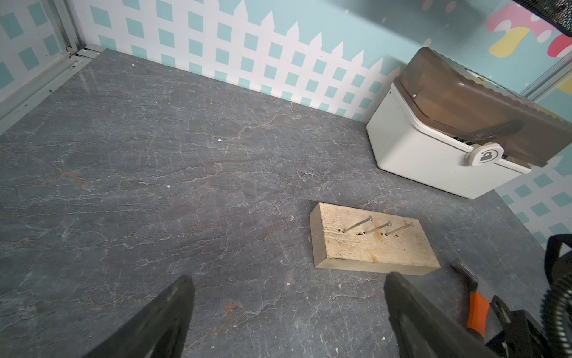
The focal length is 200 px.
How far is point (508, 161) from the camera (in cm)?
41.9
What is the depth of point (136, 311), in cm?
19.7
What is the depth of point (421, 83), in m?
0.41
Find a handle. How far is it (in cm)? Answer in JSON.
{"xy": [479, 303], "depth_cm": 32.4}
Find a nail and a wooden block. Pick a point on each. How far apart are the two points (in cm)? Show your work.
Nail: pixel (370, 219), depth ≈ 29.0 cm
Wooden block: pixel (402, 252), depth ≈ 30.3 cm
Difference across the image ≈ 7.4 cm
Depth difference = 30.3 − 29.0 = 1.3 cm
Total distance = √(difference across the image² + depth difference²) = √(7.4² + 1.3²) = 7.5 cm
